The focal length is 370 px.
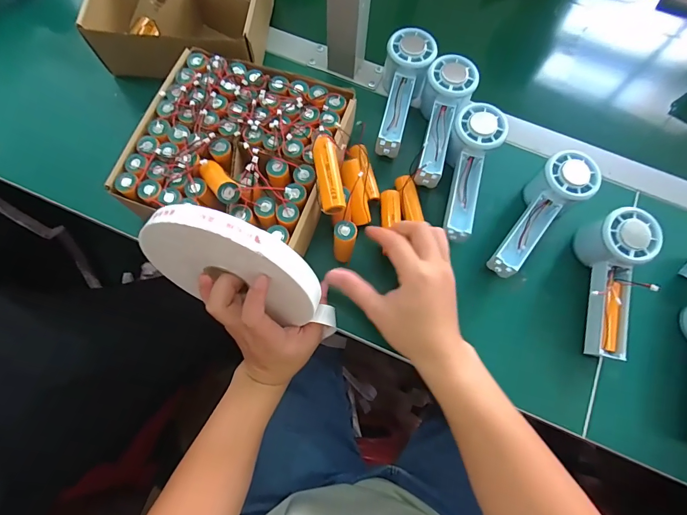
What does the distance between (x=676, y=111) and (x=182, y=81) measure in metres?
0.653

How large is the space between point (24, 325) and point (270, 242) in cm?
48.0

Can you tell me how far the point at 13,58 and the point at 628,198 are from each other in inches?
32.93

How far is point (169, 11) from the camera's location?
419 mm

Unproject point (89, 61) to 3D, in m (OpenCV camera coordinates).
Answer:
(-0.389, -0.300, 0.573)

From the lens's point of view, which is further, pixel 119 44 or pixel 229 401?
pixel 119 44

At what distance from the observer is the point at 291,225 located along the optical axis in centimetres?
35.5

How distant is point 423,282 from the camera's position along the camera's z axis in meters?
0.334

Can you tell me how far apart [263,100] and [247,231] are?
0.175 m

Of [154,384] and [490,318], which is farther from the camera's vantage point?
[154,384]

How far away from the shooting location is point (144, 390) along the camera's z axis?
0.735 m

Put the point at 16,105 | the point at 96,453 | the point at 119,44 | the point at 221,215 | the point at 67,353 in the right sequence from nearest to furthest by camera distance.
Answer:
1. the point at 221,215
2. the point at 119,44
3. the point at 16,105
4. the point at 67,353
5. the point at 96,453

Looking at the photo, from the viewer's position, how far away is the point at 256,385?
0.390 meters

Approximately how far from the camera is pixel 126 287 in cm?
66.4

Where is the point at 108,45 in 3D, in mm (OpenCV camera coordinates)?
(-273, -247, 435)

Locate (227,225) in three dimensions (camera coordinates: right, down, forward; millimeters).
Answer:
(-88, -24, 282)

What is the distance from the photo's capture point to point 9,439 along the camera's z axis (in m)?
0.559

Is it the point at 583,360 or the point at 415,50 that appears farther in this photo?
the point at 415,50

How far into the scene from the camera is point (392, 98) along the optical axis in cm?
45.0

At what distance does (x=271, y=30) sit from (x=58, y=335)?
1.823ft

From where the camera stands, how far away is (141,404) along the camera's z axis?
0.725 metres

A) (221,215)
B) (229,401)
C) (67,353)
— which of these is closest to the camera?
(221,215)

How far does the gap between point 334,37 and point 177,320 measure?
61.7 cm
